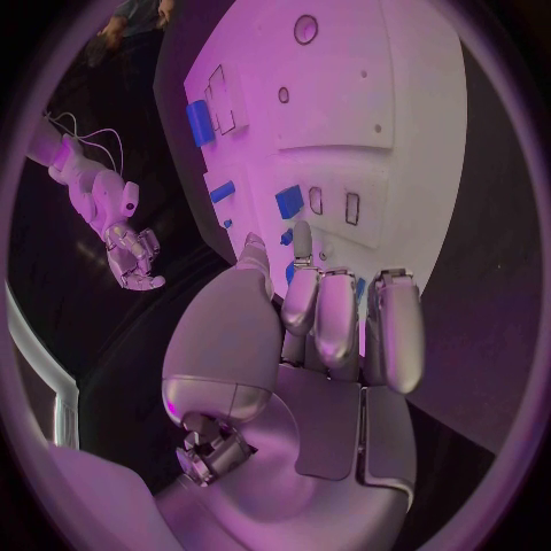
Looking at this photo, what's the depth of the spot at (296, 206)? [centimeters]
15.1

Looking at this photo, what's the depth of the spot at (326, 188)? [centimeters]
12.9

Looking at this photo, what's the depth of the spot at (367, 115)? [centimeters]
7.4

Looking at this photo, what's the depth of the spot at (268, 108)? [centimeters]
12.2

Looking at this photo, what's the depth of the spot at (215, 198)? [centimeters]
21.1

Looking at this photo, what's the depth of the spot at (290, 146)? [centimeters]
13.0

